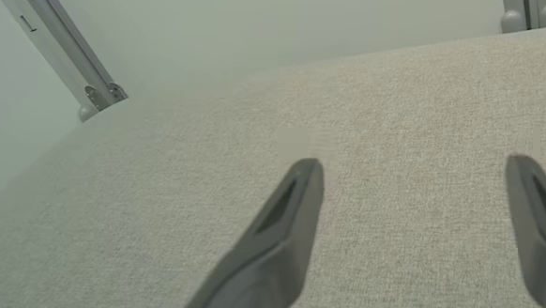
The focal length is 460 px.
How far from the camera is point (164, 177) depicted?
47.0 centimetres

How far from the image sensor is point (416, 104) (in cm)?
39.0

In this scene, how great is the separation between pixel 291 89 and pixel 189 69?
69.8 cm

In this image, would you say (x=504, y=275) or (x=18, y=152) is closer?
(x=504, y=275)

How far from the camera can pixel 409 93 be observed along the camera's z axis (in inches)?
16.06

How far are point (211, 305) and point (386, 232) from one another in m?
0.23

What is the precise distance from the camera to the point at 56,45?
45.93 inches

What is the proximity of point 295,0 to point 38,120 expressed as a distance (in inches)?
23.11

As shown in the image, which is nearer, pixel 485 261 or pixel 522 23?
pixel 485 261

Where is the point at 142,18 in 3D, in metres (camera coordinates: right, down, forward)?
(-0.285, -0.305, 1.128)

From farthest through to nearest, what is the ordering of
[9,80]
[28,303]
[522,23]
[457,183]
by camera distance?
[9,80], [522,23], [28,303], [457,183]

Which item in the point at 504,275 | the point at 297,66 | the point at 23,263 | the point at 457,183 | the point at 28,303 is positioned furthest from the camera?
the point at 297,66

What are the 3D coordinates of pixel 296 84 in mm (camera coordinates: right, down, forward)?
(27, -78, 533)

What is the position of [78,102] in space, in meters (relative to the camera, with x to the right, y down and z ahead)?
(-0.424, -0.117, 1.172)

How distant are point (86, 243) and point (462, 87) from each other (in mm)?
347

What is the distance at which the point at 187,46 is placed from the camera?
1.13 meters

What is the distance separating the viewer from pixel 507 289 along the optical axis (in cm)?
22.8

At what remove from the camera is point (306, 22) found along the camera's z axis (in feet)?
3.12

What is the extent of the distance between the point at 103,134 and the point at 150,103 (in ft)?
0.23

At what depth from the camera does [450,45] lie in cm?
48.8

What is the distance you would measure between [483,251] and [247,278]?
0.21 metres

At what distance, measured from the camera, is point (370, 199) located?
0.32 meters

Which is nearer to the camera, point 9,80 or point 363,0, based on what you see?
point 363,0
